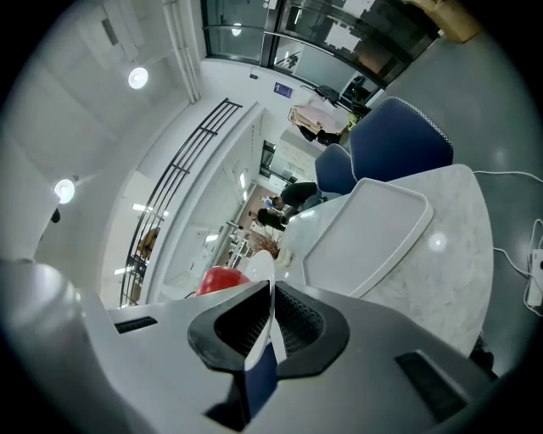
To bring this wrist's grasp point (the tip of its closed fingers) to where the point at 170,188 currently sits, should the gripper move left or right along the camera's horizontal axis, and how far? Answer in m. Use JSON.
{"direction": "left", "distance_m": 2.477}

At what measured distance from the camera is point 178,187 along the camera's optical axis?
8.617ft

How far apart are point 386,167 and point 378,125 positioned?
16.5 cm

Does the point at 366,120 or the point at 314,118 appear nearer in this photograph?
the point at 366,120

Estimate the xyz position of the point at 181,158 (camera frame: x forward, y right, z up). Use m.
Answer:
(2.668, -2.292, 1.575)

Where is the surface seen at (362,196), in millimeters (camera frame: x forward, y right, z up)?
(341, 273, 73)

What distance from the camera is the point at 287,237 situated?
975 millimetres

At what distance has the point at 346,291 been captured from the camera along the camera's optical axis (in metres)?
0.25

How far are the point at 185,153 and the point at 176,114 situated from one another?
5.803ft

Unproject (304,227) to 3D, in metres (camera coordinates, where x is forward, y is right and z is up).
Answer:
(0.743, 0.185, -0.043)

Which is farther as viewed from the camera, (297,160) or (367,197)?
(297,160)

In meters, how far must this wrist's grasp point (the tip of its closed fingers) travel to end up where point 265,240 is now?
0.57

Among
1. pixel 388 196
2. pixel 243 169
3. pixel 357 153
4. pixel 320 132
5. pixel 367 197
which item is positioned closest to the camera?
pixel 388 196

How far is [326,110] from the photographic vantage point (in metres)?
2.21

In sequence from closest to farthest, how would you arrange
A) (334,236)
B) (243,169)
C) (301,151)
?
(334,236), (301,151), (243,169)

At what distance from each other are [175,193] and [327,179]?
3.26 meters

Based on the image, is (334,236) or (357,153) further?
(357,153)

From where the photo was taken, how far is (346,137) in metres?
2.48

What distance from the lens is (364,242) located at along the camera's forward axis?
275 millimetres

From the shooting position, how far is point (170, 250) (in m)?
2.29

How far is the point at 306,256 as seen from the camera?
1.611ft

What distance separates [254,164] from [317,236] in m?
5.68

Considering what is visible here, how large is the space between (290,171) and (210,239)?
3979mm

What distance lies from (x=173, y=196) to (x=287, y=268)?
3213mm

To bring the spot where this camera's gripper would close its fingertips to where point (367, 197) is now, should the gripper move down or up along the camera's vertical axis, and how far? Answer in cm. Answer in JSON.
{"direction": "up", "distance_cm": 11.7}

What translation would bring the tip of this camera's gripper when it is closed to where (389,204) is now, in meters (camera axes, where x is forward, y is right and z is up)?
(0.133, 0.279, 0.090)

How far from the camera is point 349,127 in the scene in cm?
213.6
